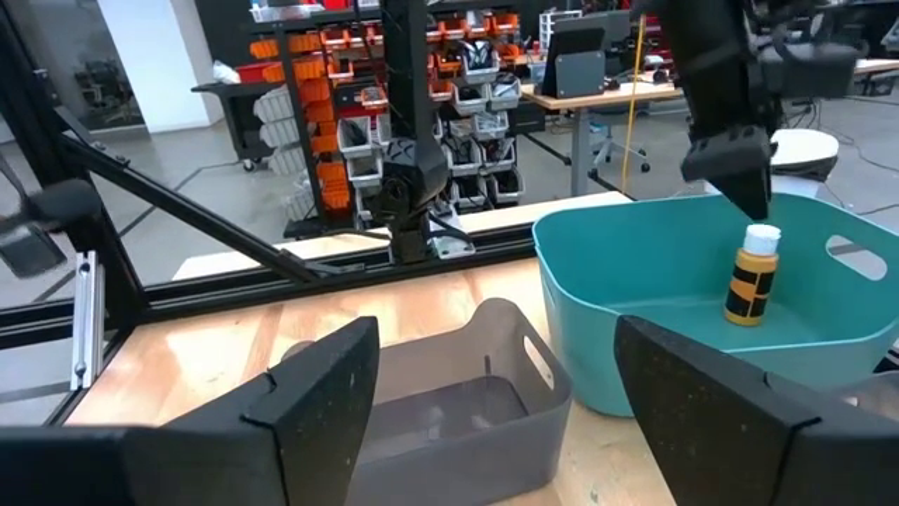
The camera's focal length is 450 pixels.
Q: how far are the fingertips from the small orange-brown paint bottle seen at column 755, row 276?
Close to 17 in.
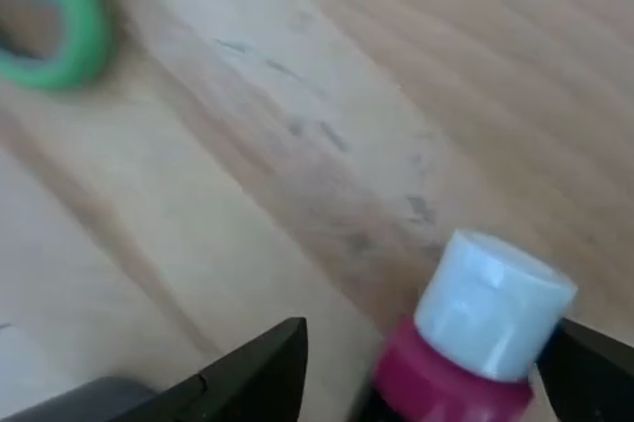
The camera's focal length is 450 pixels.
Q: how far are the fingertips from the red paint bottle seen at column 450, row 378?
Close to 1 in.
